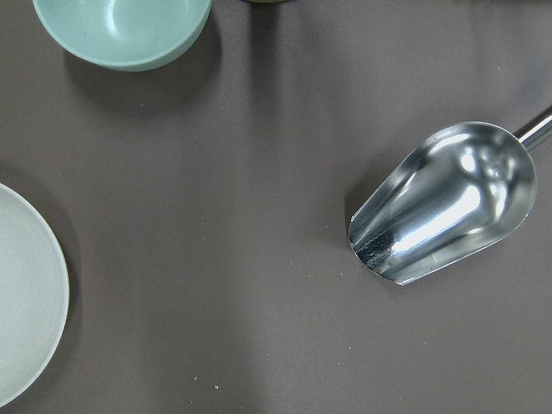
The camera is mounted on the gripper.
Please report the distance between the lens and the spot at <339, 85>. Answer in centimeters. 34.7 centimeters
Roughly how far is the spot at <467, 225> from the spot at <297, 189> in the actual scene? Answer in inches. 5.6 inches
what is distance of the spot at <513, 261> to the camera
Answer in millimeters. 345 millimeters
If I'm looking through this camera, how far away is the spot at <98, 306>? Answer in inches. 13.4 inches
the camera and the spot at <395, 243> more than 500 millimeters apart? no
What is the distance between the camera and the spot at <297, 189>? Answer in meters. 0.345 meters
